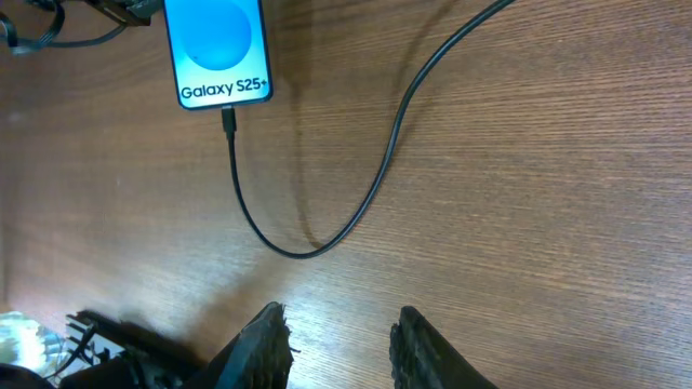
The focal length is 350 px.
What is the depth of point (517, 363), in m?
0.21
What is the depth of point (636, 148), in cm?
17.8
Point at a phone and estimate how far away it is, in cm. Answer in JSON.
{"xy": [217, 37], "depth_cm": 26.4}
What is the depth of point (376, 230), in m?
0.26
